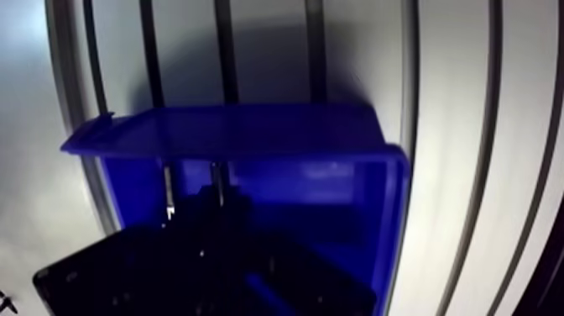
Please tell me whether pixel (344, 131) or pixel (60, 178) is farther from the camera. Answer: Pixel (60, 178)
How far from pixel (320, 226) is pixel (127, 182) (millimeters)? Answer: 126 mm
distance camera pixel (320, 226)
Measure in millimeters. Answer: 201 mm
